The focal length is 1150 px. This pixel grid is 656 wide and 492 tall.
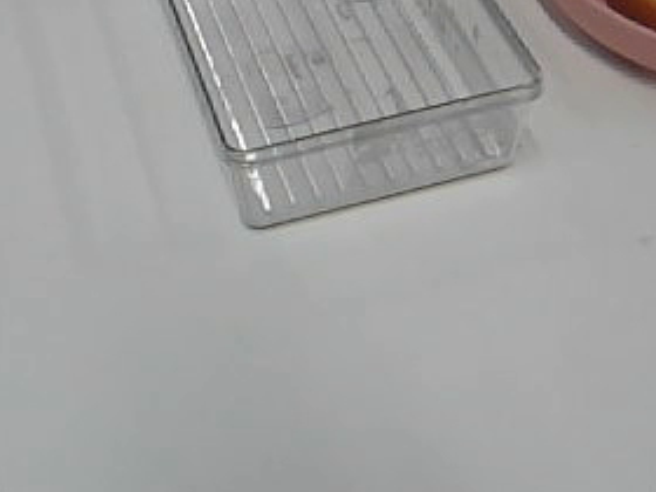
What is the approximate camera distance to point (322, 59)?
543 millimetres

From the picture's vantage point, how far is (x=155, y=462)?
403 mm

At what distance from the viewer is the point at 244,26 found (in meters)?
0.558

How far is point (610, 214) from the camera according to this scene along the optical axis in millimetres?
478

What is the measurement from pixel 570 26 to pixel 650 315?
17.4 cm

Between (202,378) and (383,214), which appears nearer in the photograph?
(202,378)

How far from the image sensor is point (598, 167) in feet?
1.628

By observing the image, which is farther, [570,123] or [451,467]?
[570,123]

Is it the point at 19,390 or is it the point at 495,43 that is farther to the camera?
the point at 495,43

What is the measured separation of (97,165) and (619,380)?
0.235m

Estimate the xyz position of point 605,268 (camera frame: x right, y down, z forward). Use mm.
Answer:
(110, 9, 460)

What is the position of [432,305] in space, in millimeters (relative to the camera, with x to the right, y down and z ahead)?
(40, 23, 448)

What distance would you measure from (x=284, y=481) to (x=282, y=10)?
0.259 m

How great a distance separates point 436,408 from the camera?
16.41 inches

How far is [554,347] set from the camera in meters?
0.434

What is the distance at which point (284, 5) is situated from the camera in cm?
56.9

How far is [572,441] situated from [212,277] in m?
0.152

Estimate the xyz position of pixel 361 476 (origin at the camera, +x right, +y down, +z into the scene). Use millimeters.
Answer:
(12, 80, 399)

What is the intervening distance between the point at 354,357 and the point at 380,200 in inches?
3.21

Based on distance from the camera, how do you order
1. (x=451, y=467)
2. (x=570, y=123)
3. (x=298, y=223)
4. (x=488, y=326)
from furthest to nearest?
(x=570, y=123)
(x=298, y=223)
(x=488, y=326)
(x=451, y=467)

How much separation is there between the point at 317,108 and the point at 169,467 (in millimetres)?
190

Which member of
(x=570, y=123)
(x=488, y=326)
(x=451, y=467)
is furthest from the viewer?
(x=570, y=123)

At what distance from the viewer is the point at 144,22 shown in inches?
22.07
